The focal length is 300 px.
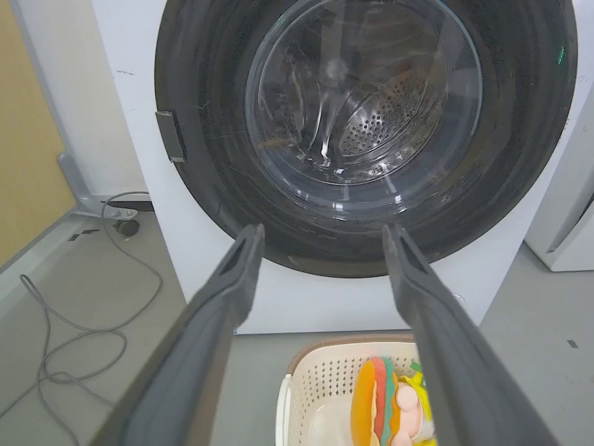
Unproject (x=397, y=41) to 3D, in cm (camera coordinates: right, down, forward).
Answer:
(12.4, -22.7, 35.8)

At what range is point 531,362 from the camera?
0.579m

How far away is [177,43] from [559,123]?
0.446m

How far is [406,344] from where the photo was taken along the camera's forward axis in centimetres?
48.4

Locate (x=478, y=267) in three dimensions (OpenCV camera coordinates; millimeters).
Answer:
(329, 83, 521)

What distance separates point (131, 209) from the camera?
1051 mm

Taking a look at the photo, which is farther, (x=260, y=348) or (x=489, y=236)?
(x=260, y=348)

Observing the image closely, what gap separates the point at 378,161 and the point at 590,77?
11.60 inches

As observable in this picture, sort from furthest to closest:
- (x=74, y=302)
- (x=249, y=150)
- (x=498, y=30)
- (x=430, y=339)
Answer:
(x=74, y=302)
(x=249, y=150)
(x=498, y=30)
(x=430, y=339)

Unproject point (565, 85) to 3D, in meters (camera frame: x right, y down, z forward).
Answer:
(0.301, -0.155, 0.297)

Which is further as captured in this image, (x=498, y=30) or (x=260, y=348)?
(x=260, y=348)

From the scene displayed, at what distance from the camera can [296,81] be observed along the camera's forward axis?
0.397 meters

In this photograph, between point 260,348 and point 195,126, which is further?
point 260,348

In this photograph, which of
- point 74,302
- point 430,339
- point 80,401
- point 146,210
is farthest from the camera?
point 146,210

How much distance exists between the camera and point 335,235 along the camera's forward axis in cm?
46.2

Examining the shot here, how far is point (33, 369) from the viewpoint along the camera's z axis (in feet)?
2.169

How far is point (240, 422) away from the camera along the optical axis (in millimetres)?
543

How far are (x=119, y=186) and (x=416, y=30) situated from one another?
1037mm

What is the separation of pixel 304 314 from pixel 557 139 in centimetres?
50.3

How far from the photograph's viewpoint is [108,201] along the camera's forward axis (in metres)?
1.061

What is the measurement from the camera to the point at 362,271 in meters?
0.480

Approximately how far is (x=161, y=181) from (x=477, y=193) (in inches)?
17.48

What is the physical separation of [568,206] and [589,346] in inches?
13.15
